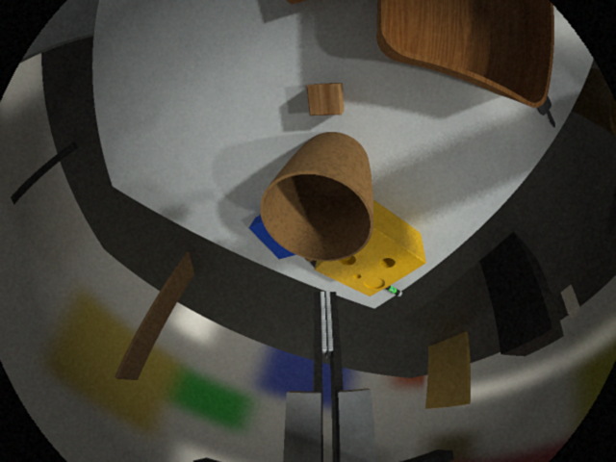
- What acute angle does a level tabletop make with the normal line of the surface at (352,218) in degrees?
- 1 deg
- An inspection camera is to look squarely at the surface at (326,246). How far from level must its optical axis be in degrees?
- 0 deg
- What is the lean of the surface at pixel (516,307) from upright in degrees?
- 0 deg
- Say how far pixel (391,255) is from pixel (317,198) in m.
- 0.106 m
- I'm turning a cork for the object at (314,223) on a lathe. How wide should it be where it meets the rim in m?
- 0.081 m
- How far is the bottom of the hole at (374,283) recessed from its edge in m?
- 0.003 m
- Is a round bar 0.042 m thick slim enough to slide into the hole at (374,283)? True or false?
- false
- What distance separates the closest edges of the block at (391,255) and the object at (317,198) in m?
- 0.009 m
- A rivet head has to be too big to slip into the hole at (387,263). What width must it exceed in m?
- 0.018 m
